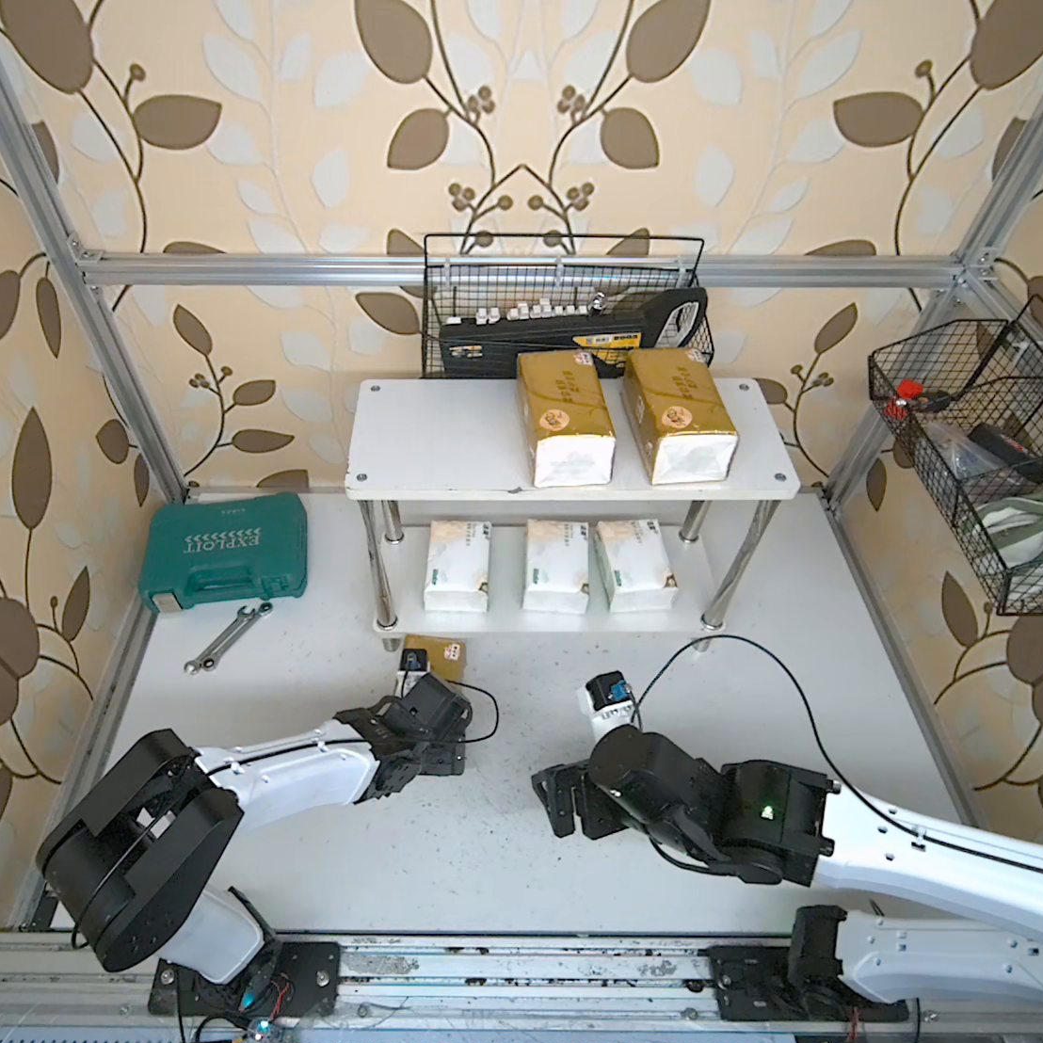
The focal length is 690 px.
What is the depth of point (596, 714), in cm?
67.0
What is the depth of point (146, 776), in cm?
47.0
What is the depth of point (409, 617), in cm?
99.1
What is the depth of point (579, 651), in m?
1.021
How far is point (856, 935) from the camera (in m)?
0.633
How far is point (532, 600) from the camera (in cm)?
96.6
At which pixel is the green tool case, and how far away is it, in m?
(251, 548), 1.088 m
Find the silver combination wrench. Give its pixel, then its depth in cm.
(205, 662), 101.1 cm
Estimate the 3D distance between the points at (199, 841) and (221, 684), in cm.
58.3
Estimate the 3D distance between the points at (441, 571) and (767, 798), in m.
0.543
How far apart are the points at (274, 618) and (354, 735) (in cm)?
47.7
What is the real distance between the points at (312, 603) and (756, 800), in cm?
74.8
